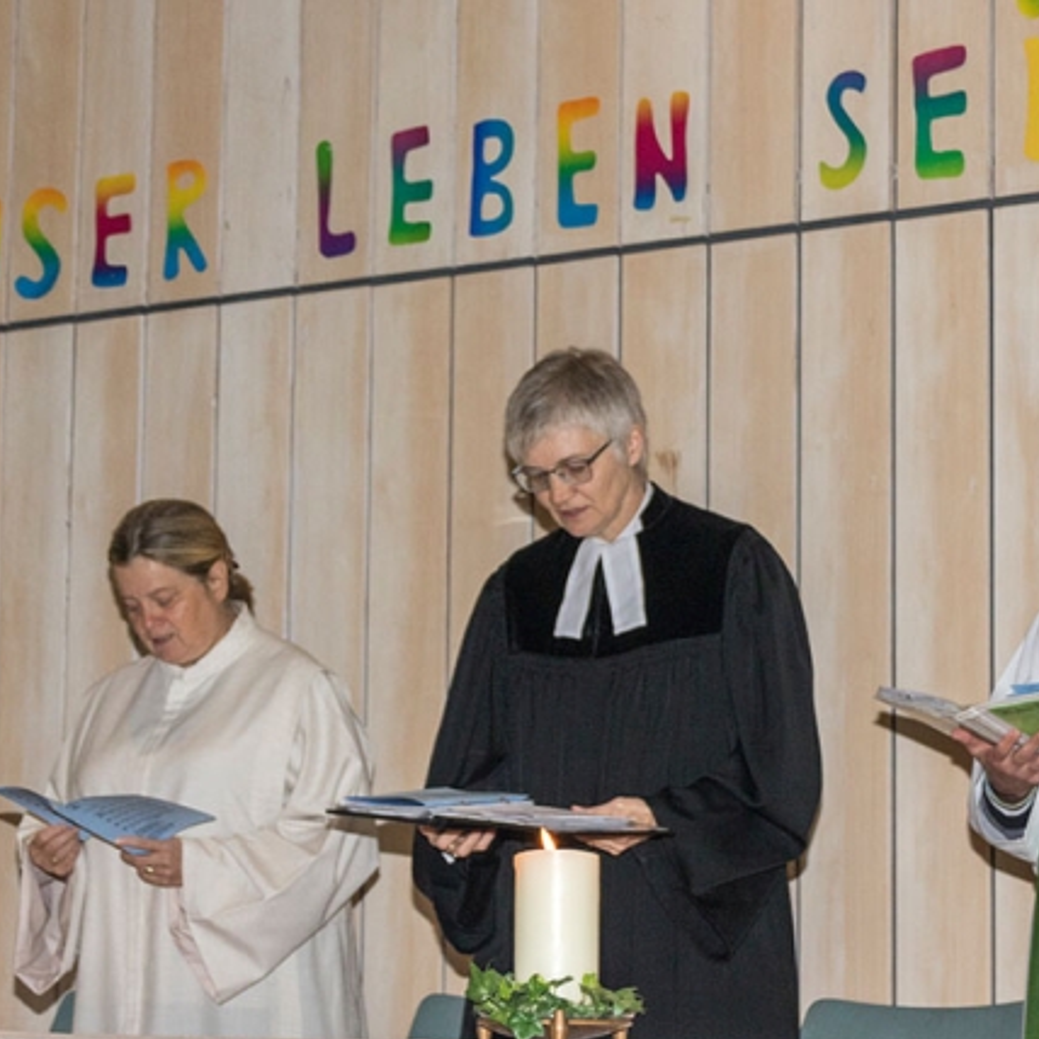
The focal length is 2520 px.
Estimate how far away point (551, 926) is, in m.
3.033
